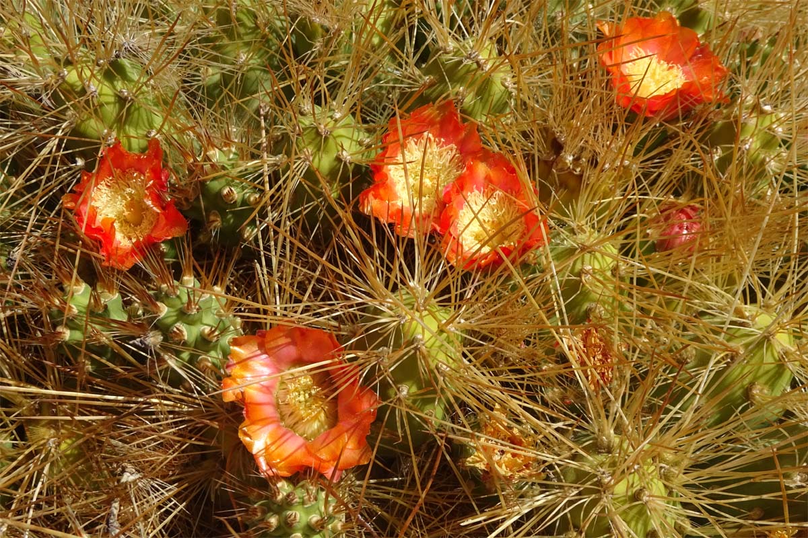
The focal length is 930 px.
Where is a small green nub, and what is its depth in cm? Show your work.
Location: (195, 325)
Opposite edges: (174, 283), (221, 372)
Size in pixels = sqrt((221 - 174)^2 + (372 - 283)^2) = 101 px
True size ≈ 3.0 cm
Depth = focal length * true size / size in pixels = 930 * 3.0 / 101 = 27.6 cm
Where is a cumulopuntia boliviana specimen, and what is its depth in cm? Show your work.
Location: (411, 367)
Opposite edges: (409, 291), (409, 452)
Size in pixels = 452 - 291 = 161 px
True size ≈ 4.5 cm
Depth = focal length * true size / size in pixels = 930 * 4.5 / 161 = 26.0 cm
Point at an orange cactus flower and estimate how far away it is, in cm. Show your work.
Location: (299, 403)
Opposite edges: (247, 336), (351, 465)
Size in pixels = sqrt((351 - 247)^2 + (465 - 336)^2) = 166 px
True size ≈ 4.7 cm
Depth = focal length * true size / size in pixels = 930 * 4.7 / 166 = 26.3 cm
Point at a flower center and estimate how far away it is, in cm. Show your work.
Location: (424, 172)
Opposite edges: (409, 205), (438, 144)
Size in pixels = sqrt((438 - 409)^2 + (205 - 144)^2) = 68 px
True size ≈ 2.1 cm
Depth = focal length * true size / size in pixels = 930 * 2.1 / 68 = 28.7 cm
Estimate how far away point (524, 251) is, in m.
0.274
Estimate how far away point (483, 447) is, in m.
0.272
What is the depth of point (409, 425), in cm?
26.9
